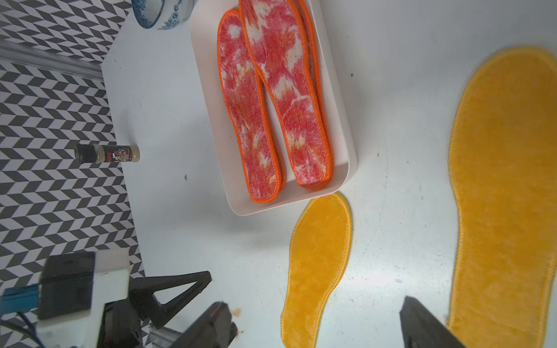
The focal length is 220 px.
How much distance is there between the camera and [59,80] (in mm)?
634

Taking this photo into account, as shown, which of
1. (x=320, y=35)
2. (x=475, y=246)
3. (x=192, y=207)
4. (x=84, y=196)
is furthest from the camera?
(x=84, y=196)

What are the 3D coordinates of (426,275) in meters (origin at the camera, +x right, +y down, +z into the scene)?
(0.140, 0.090, 0.188)

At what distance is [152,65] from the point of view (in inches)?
19.46

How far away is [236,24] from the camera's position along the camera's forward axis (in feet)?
0.999

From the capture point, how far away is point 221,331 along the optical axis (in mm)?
92

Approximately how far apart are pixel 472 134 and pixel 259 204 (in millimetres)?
233

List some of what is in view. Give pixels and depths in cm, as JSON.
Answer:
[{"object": "blue-and-white bowl", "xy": [175, 13], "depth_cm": 37.3}]

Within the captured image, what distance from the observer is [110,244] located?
0.636 m

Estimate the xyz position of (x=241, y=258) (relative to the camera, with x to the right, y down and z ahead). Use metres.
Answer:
(-0.058, 0.132, 0.360)

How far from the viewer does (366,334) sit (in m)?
0.229

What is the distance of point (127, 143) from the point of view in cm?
62.3

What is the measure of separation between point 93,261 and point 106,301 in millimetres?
30

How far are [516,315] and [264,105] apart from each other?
1.004 feet

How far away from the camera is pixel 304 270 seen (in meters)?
0.276

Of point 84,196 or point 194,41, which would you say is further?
point 84,196

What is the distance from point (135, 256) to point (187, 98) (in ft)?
1.614

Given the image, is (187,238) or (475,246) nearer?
(475,246)
